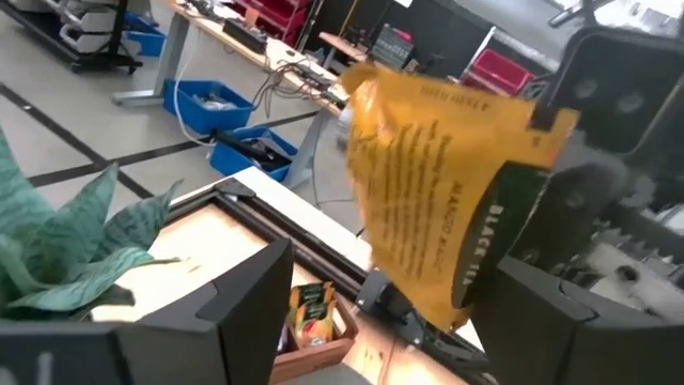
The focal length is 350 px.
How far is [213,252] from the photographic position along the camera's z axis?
51.9cm

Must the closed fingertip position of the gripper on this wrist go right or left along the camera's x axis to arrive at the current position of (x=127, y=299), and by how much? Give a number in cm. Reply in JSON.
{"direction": "left", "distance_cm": 14.7}

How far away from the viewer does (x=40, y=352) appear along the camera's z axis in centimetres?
3.4

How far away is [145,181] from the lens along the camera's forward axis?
179.7cm

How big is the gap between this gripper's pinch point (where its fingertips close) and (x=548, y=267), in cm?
6.7

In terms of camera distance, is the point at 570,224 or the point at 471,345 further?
the point at 471,345

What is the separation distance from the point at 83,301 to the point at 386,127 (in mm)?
214

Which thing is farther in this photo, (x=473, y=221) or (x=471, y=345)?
(x=471, y=345)

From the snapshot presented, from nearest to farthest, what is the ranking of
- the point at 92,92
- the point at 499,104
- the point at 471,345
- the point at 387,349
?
the point at 499,104
the point at 387,349
the point at 471,345
the point at 92,92

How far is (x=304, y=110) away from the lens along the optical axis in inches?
157.17

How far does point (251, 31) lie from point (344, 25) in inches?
108.45

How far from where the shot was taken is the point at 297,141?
320.5cm

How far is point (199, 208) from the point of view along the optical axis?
0.580 meters

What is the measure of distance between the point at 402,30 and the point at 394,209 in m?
4.717

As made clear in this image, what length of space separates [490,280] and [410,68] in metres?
4.603

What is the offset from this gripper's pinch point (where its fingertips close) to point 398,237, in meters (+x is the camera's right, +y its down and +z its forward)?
(0.005, -0.007, -0.014)

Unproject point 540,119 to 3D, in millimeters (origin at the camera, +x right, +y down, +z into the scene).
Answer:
(38, -15, 67)

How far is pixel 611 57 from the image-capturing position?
14.4 centimetres

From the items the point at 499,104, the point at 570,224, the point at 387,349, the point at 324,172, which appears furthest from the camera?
the point at 324,172

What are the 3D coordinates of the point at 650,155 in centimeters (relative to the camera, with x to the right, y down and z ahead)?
(12.3, -1.6, 13.7)

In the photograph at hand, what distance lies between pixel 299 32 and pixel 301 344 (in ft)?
14.991

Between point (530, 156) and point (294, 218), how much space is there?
0.636m

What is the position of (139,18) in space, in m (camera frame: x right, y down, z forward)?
(-1.760, -1.515, 2.932)

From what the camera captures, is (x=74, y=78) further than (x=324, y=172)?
No

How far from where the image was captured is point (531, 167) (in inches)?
2.72

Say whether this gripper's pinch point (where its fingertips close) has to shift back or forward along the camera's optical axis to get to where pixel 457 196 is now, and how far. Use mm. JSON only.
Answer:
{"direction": "back", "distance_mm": 31}

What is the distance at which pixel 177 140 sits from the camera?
2.263 metres
